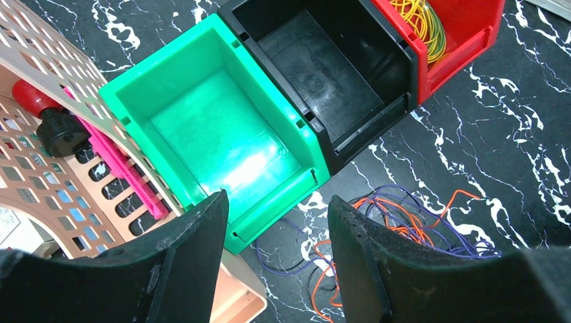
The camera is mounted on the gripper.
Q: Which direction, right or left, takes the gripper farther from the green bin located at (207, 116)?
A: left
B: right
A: B
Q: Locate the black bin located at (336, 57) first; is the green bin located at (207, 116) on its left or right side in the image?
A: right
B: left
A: B
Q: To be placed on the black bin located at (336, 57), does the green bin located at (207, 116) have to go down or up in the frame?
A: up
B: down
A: A
